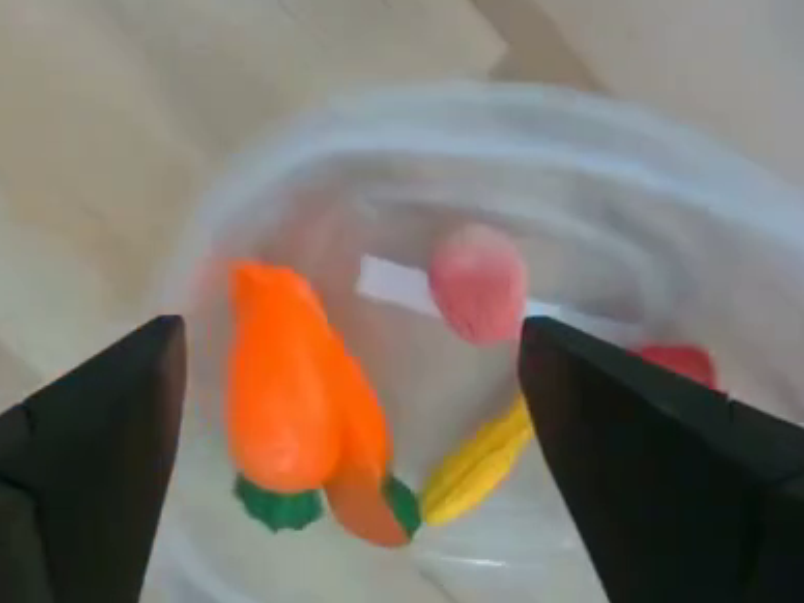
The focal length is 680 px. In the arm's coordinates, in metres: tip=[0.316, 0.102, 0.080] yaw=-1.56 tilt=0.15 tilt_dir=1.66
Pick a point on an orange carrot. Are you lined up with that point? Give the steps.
Orange carrot: pixel (295, 394)
Spot straight below the gripper: (391, 185)
Offset right in the image ≈ -0.020 m
Offset up in the image ≈ -0.039 m
Image right, in the arm's axes = (cos(yaw), sin(yaw)) = (cos(-1.56), sin(-1.56)) = (0.011, -1.000)
Image up, in the arm's axes = (-sin(yaw), cos(yaw)) = (1.000, 0.011)
Move = offset right × image right + offset up × image up = -0.020 × (0.011, -1.000) + (-0.039) × (1.000, 0.011) = (-0.039, 0.020) m
New position = tip + move = (0.316, 0.102) + (-0.039, 0.020) = (0.277, 0.122) m
Distance to move = √((-0.039)² + 0.020²) = 0.044 m
Lined up (within 0.02 m)? 0.044 ≥ 0.02, so no
